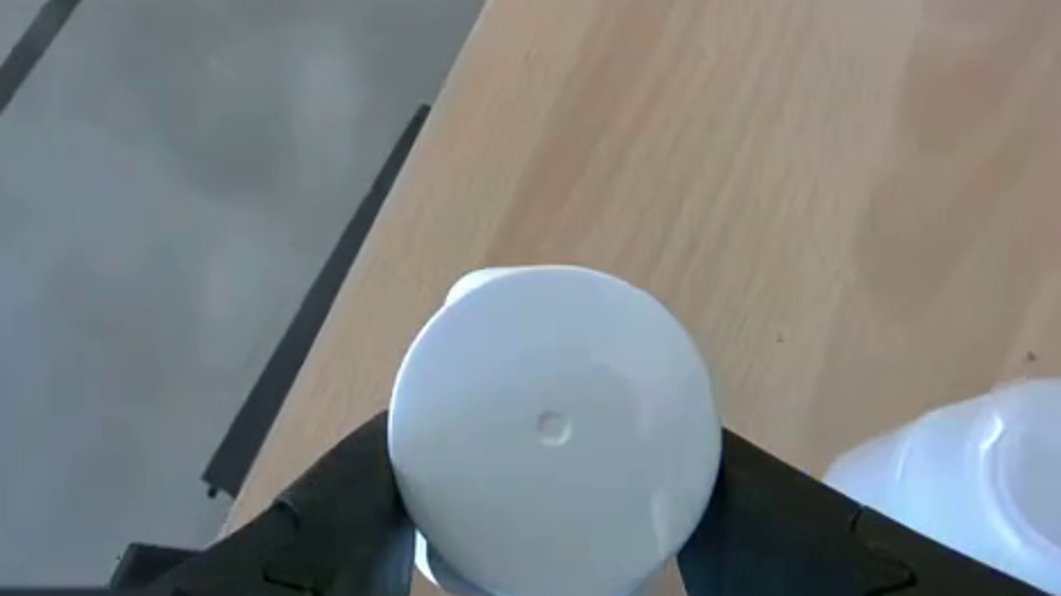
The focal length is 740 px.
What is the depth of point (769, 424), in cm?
16.6
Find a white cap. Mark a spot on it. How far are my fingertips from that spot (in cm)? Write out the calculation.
Where the fingertips would meet: pixel (555, 450), depth ≈ 11.0 cm
White cap: pixel (556, 418), depth ≈ 8.2 cm
Forward = object depth − fingertip depth = 8.2 − 11.0 = -2.8 cm
Right of the fingertips ≈ -0.2 cm
Down from the fingertips ≈ -0.8 cm
Straight-line distance = √(forward² + right² + down²) = √((-2.8)² + (-0.2)² + (-0.8)²) = 2.9 cm
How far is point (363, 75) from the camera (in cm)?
142.4
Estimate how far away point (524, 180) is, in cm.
19.3
